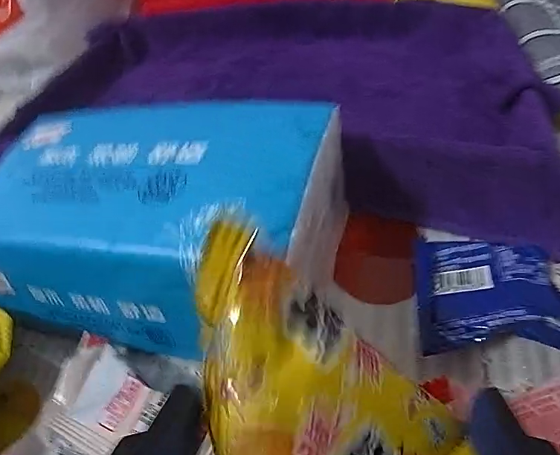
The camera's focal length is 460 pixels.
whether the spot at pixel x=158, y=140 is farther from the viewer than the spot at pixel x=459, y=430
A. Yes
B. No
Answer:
A
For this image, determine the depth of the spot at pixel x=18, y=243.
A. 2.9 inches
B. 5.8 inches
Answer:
B
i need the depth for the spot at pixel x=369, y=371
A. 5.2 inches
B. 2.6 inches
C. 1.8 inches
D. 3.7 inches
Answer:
D
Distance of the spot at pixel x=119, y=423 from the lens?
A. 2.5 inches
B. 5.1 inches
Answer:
B
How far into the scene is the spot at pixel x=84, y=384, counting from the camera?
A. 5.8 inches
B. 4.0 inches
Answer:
A
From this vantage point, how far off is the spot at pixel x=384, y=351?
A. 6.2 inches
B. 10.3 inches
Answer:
A
